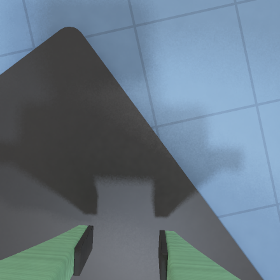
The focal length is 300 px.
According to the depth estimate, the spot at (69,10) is 16.5 cm from the camera.
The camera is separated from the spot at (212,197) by 16.9 cm.
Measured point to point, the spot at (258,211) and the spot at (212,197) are 2.6 cm apart.
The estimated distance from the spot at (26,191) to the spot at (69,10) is 10.1 cm.
